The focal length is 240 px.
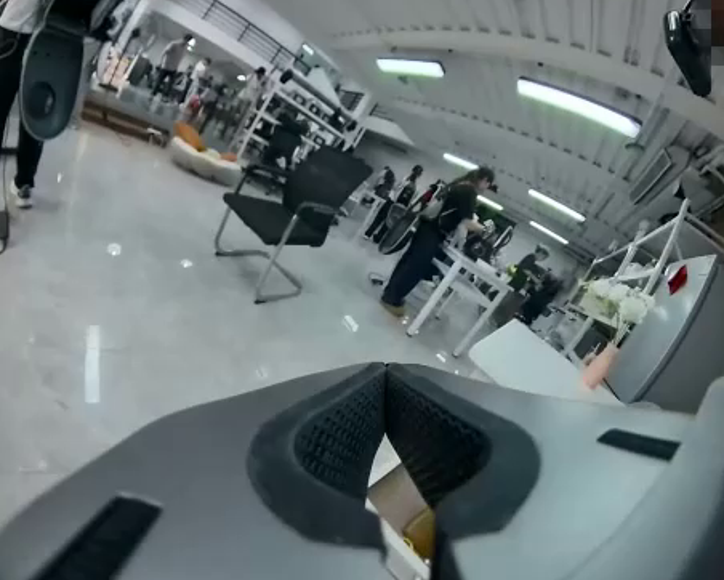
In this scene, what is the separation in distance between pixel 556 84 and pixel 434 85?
213.5 cm

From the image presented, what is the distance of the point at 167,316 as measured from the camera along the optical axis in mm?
947

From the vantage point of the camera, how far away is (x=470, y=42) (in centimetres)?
156.3

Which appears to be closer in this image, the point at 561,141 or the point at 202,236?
the point at 202,236

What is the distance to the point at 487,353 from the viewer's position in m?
0.381

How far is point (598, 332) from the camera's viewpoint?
1705mm

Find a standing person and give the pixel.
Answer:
(2, 103)

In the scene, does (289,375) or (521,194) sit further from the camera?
(521,194)

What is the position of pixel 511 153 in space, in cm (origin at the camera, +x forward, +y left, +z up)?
(355.0, -280.3, 248.2)

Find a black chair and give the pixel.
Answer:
[287, 215]

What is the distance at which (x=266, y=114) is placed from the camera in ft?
9.918

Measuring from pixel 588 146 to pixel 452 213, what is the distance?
2505 millimetres

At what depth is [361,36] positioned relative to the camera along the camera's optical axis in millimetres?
2464

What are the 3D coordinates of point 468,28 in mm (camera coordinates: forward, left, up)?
(1463, -1078, 2674)

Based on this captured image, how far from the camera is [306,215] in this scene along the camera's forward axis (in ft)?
4.943

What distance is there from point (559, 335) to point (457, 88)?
3806 mm

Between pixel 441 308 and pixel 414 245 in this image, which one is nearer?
pixel 414 245

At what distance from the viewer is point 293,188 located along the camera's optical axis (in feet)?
4.854

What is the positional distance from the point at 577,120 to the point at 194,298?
13.087ft
